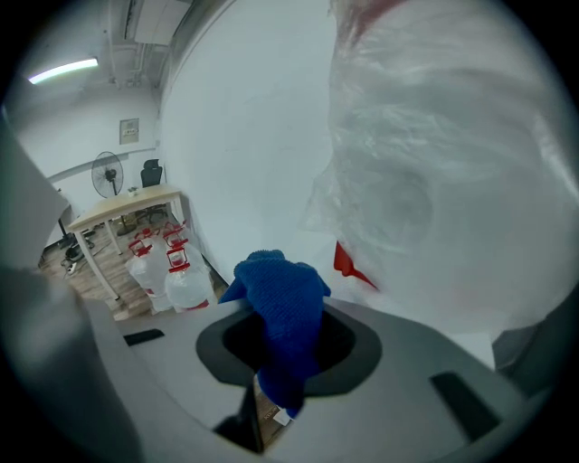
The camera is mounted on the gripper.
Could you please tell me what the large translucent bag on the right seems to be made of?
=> Thin clear plastic
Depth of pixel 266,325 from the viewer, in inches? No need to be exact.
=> 3
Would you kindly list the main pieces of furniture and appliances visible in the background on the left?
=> A table, a fan and a black chair
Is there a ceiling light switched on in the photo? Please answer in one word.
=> Yes
